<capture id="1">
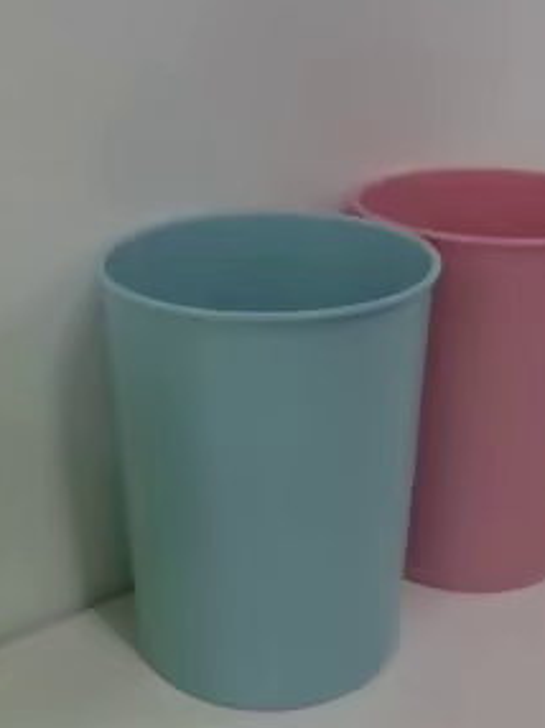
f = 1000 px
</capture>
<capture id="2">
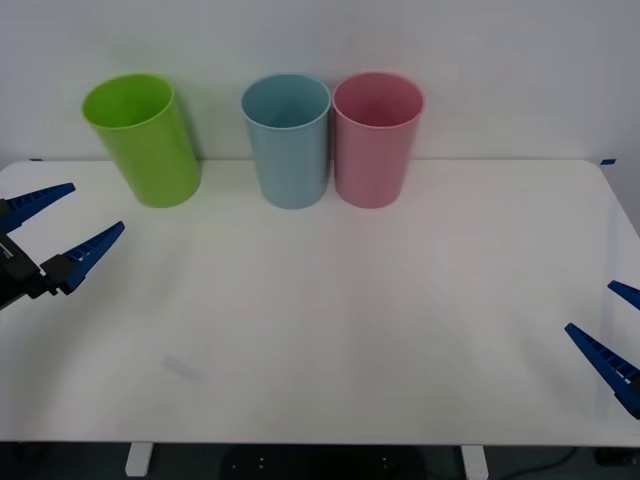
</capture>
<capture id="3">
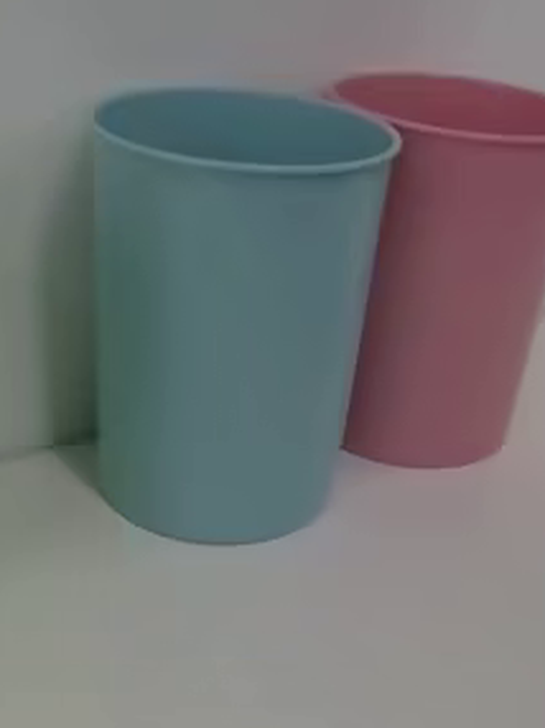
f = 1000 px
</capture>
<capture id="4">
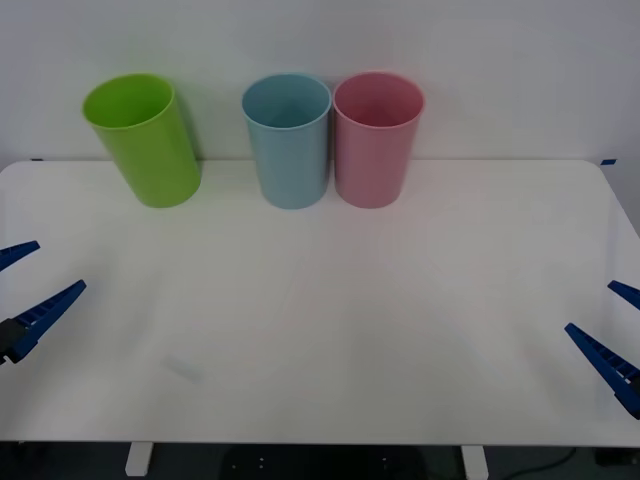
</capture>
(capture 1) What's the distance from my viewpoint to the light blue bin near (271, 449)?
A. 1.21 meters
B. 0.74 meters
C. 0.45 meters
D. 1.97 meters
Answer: C. 0.45 meters
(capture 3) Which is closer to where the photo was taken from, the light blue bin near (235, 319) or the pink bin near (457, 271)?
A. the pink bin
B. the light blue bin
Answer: B. the light blue bin
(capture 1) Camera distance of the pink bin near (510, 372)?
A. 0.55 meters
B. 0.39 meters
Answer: A. 0.55 meters
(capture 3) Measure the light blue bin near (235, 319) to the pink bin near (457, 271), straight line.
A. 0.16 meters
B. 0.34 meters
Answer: A. 0.16 meters
